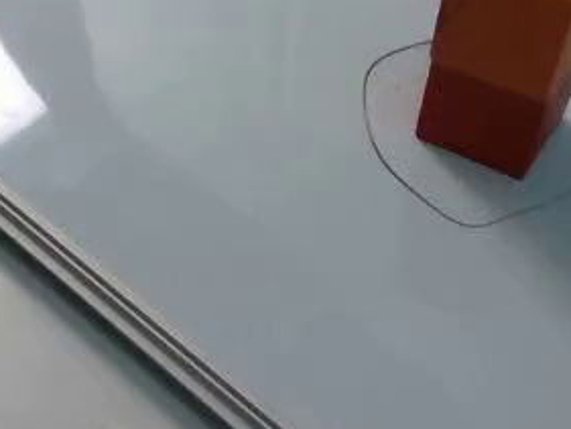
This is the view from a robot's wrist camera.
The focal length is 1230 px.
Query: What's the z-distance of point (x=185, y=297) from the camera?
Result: Depth: 19.1 inches.
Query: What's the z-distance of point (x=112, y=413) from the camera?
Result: Depth: 17.8 inches.
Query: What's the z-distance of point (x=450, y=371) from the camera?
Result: Depth: 18.6 inches.
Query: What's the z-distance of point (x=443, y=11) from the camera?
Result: Depth: 19.4 inches.
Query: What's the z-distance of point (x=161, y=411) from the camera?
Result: Depth: 17.9 inches.
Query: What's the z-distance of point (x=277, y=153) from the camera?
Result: Depth: 21.3 inches.
